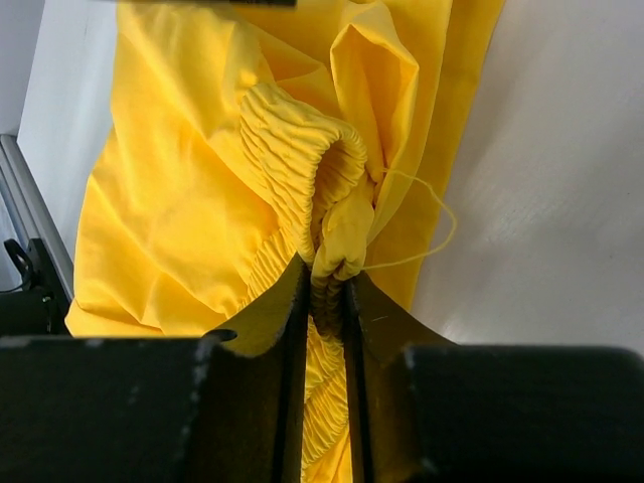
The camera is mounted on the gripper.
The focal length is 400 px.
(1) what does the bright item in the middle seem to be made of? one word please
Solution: fabric
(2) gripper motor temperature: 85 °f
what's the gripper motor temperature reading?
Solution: 85 °f
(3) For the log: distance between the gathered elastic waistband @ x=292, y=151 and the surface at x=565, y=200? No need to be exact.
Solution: 106 millimeters
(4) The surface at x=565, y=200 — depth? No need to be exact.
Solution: 153 millimeters
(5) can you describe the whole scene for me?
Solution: two dark gripper fingers are closed around a bunched-up part of a yellow garment with a gathered, elastic-looking band. a loose yellow thread sticks out to the right of the pinched part. the garment is over a plain pale grey surface, with a metallic-looking edge and a black object at the left.
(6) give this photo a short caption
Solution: gripper pinching a yellow garment
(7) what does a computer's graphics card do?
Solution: it handles drawing the images and video that show up on the screen.
